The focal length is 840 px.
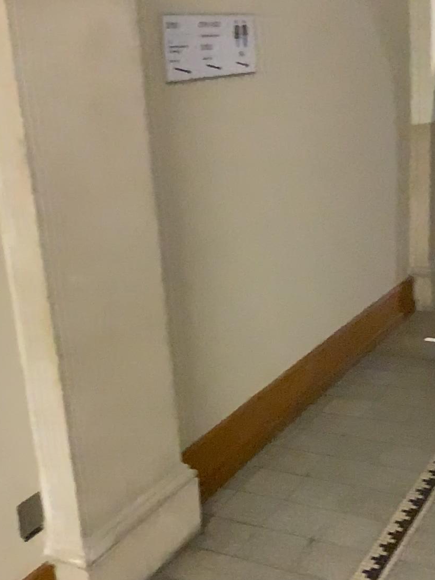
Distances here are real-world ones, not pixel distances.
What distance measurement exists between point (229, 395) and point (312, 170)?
1.18 metres

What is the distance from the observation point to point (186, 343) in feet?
10.2

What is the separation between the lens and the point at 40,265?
7.25 ft

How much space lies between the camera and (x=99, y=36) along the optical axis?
232 cm

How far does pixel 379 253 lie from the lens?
4772mm

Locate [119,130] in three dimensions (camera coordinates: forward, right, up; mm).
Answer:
(2432, -282, 455)

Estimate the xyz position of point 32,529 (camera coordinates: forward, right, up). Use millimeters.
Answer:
(2394, -536, -692)

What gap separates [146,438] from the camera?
2.68 m

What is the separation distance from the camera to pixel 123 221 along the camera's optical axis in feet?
8.16

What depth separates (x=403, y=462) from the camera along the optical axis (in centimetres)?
332

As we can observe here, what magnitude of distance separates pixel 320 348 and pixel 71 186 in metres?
2.13

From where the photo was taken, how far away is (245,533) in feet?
9.58

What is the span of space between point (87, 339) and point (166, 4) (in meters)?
1.19

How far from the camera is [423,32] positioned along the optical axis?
4821mm

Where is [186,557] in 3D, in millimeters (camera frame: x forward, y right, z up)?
(2793, -106, -904)

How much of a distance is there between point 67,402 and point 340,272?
7.46ft
